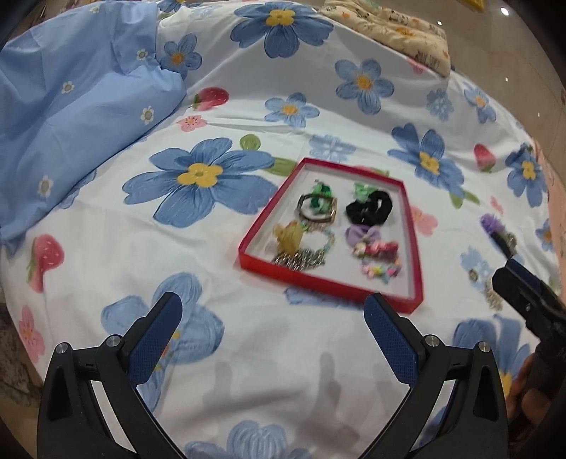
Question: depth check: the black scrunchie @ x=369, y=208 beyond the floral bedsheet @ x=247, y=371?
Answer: Yep.

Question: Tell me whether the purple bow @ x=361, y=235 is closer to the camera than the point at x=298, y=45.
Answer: Yep.

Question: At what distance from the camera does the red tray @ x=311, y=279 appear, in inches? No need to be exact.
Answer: Somewhere near 8 in.

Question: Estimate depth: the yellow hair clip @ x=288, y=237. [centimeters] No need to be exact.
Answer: The depth is 26 cm.

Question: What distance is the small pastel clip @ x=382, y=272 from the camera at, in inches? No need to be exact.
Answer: It's about 9 in away.

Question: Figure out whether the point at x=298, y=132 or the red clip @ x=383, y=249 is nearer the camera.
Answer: The nearer one is the red clip @ x=383, y=249.

